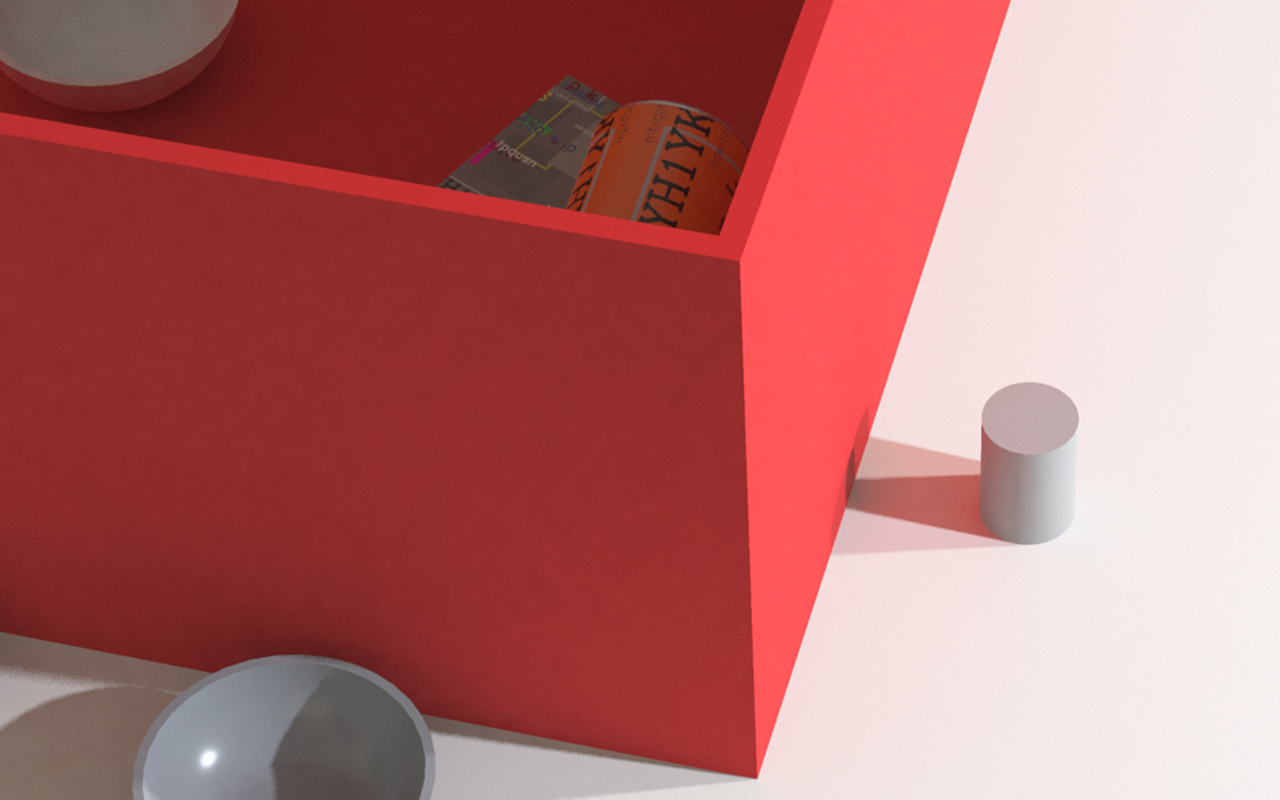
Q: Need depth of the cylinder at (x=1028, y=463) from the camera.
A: 148cm.
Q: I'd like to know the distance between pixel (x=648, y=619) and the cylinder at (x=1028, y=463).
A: 14cm.
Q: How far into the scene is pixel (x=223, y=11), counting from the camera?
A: 165cm.
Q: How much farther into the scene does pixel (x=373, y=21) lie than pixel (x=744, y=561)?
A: 29cm.
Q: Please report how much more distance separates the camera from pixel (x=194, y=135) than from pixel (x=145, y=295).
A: 27cm.
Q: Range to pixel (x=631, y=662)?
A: 143cm.
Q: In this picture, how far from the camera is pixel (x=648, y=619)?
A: 141cm.
